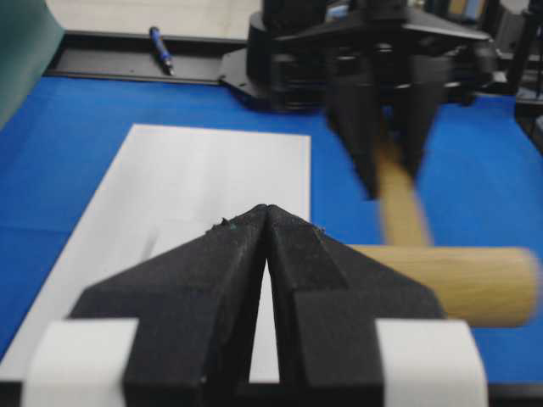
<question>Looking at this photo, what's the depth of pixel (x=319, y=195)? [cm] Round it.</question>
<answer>58 centimeters.</answer>
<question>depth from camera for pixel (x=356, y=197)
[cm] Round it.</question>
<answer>58 centimeters.</answer>
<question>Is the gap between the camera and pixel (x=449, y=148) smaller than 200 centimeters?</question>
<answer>Yes.</answer>
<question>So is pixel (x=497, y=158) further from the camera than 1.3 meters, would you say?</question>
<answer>No.</answer>
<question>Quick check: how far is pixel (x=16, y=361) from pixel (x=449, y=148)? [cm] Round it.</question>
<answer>53 centimeters.</answer>
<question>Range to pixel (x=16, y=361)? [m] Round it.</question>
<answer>0.40 meters.</answer>
